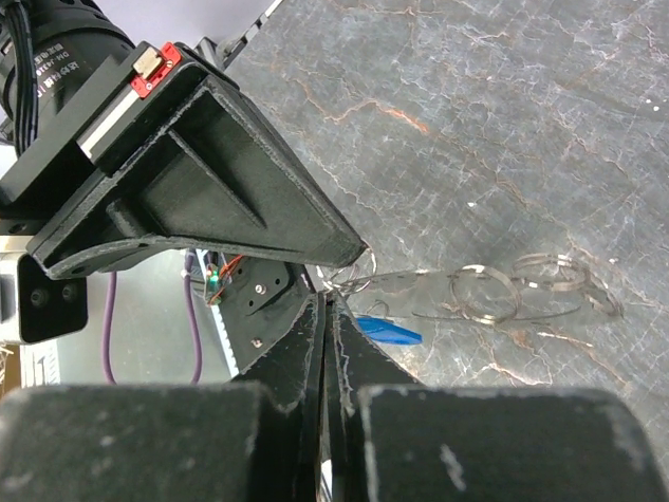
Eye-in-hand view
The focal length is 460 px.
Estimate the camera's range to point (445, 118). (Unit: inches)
About 15.3in
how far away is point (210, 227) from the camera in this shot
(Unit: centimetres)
About 17.6cm
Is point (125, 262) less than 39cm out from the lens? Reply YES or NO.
YES
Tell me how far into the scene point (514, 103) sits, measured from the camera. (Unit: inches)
About 14.0in
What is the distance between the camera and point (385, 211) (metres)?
About 0.404m
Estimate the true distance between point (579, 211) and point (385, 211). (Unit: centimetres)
About 15.4cm
